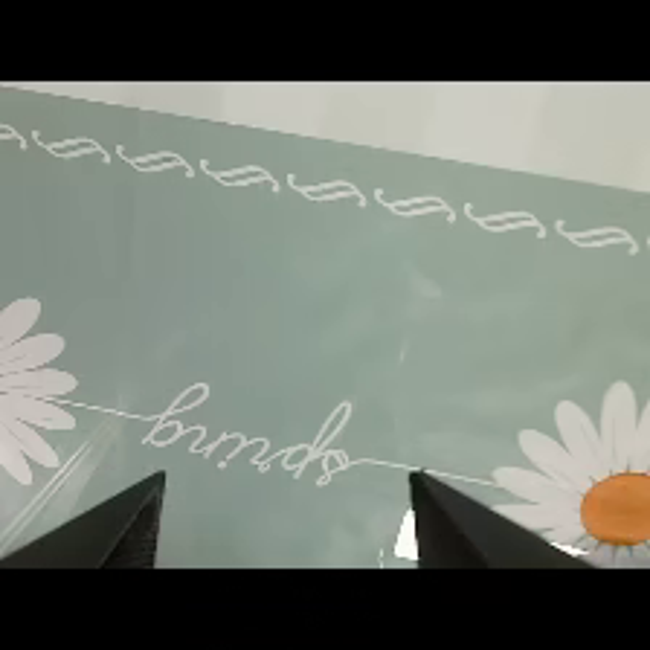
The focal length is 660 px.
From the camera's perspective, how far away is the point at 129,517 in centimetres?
15.9

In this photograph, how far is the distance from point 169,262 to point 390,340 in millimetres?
100

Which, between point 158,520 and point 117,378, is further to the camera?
point 117,378

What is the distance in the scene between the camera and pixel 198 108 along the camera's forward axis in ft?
0.856

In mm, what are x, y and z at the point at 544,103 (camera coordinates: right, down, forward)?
(96, -95, 245)

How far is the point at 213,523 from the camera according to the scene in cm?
32.9

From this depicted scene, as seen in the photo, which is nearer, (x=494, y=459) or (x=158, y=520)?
(x=158, y=520)

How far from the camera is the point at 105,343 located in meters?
0.302

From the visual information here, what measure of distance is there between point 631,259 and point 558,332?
0.125 ft

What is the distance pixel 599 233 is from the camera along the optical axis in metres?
0.259

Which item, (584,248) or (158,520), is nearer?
(158,520)

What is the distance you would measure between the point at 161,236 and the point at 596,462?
0.695ft

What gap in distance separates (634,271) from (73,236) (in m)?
0.229

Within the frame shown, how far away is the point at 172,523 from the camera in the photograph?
33.2 cm

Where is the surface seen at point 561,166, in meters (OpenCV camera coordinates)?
(0.105, -0.074, 0.252)

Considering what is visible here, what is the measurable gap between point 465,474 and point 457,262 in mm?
98

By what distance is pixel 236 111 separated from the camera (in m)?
0.259

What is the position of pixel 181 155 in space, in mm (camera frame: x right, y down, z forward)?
(-41, -83, 268)

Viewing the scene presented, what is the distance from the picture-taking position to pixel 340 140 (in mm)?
258

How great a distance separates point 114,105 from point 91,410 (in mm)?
137

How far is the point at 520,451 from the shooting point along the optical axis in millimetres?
294
